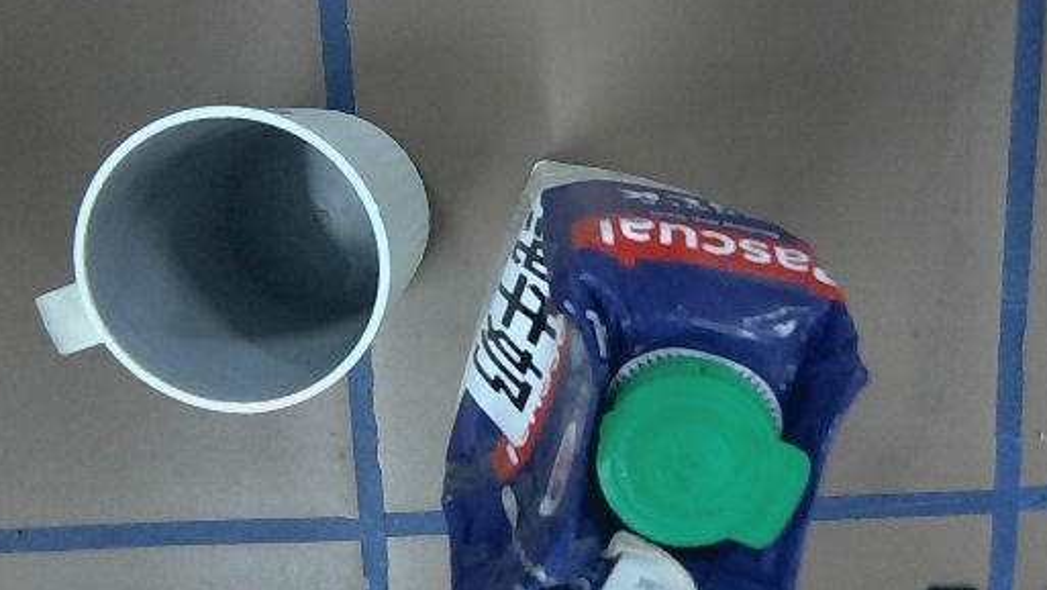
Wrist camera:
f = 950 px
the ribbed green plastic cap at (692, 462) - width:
3.4 cm.
